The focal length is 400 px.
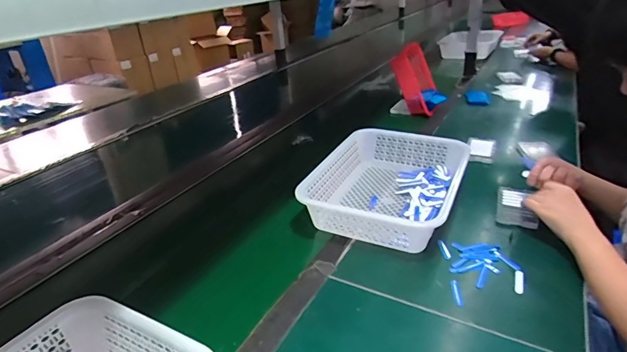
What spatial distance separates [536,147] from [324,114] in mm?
1161

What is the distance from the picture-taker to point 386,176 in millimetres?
944

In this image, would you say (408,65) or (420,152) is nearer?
(420,152)

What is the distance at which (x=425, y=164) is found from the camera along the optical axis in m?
0.94

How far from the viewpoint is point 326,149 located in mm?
2118

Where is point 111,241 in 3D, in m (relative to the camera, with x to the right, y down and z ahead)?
(-0.396, 0.129, 0.773)

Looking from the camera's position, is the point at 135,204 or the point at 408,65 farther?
the point at 408,65

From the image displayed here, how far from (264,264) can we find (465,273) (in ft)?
1.18

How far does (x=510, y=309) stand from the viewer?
570mm

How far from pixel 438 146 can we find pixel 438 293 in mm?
412

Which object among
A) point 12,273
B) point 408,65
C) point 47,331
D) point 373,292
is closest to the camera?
point 47,331

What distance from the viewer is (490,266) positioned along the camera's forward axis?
651 mm

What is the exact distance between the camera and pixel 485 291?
0.60 metres

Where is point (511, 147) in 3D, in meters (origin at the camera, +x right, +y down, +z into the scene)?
(0.526, -0.077, 1.067)

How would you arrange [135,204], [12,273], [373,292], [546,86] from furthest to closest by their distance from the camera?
[546,86] → [135,204] → [12,273] → [373,292]

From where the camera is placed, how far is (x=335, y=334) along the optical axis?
1.756 feet

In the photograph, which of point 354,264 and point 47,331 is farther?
point 354,264

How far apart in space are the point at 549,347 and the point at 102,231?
0.79 metres

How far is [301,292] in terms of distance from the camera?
612mm

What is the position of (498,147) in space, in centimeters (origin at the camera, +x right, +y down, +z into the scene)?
(48.5, -7.4, 105.5)

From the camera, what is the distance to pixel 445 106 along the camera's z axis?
1.29 m

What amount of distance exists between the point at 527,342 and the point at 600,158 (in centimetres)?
96.1

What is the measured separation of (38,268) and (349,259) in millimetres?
550
